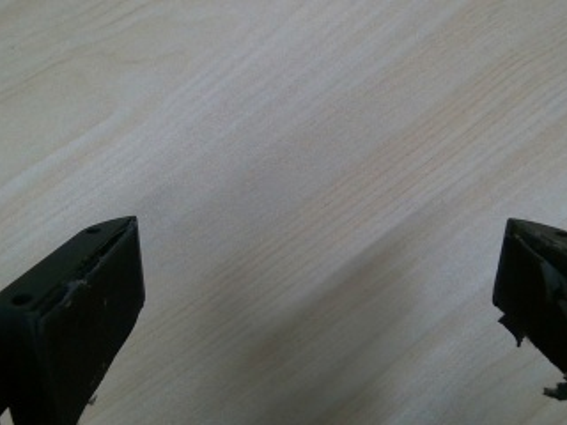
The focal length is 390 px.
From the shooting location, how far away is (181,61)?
147 millimetres

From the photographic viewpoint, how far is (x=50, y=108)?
14.4cm

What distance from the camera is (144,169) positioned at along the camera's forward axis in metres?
0.14

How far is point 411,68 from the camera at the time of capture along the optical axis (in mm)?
146

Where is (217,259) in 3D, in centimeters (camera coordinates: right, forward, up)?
(-2.3, 13.5, -1.6)

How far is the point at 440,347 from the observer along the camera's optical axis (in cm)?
12.9

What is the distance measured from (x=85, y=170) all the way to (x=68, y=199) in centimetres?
1.2

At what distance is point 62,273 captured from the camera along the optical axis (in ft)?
0.22

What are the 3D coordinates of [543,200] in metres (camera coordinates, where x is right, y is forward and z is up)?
(0.093, 0.137, 0.004)

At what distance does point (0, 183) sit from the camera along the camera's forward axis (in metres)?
0.14

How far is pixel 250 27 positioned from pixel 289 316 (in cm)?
11.0

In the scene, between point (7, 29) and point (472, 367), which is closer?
point (472, 367)

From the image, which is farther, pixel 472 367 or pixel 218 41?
pixel 218 41

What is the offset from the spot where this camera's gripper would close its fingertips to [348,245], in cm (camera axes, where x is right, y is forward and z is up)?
(1.3, 2.2, -0.4)

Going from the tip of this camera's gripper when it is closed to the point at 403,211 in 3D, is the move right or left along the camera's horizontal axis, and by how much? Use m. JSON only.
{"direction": "right", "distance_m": 0.033}

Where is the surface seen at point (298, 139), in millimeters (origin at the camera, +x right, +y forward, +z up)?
(6, 142, 27)

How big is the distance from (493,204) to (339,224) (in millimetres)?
56

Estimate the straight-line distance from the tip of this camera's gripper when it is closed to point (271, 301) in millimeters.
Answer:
33

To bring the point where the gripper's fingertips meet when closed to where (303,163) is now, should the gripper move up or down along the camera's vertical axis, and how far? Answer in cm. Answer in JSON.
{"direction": "up", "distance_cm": 2.5}

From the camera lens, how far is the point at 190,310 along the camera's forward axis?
13.2 cm

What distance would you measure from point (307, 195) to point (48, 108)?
10.3cm

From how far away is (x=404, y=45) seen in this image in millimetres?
148

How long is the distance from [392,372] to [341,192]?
6.4 centimetres

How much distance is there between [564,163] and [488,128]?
0.099 ft
